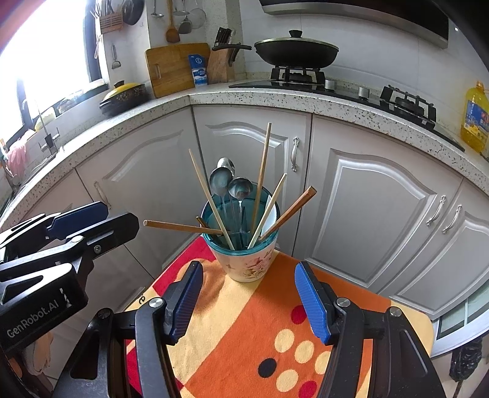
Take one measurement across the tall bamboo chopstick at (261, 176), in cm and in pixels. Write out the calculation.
Actual size ≈ 17.9 cm
Endpoints: (252, 232), (270, 122)
Size in the image = √((270 - 252)² + (232 - 122)²) = 111 px
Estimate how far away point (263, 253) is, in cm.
26.3
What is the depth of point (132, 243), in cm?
62.3
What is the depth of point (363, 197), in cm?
45.2
